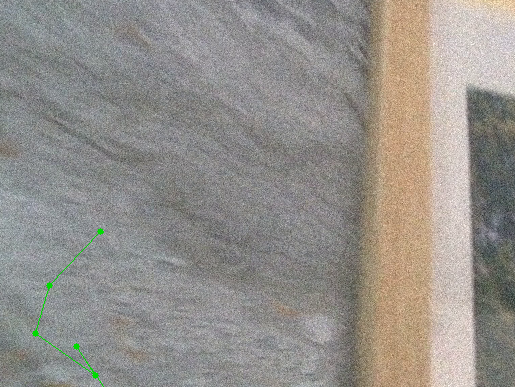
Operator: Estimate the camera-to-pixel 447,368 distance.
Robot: 18.0 cm.
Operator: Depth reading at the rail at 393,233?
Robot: 19.3 cm.
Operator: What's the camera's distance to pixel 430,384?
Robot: 17.7 cm.
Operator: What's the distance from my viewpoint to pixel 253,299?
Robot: 17.9 cm.
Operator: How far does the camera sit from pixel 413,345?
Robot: 18.0 cm.
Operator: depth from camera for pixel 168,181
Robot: 18.8 cm.
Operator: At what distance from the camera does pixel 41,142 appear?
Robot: 18.5 cm.
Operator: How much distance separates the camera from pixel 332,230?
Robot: 19.3 cm.
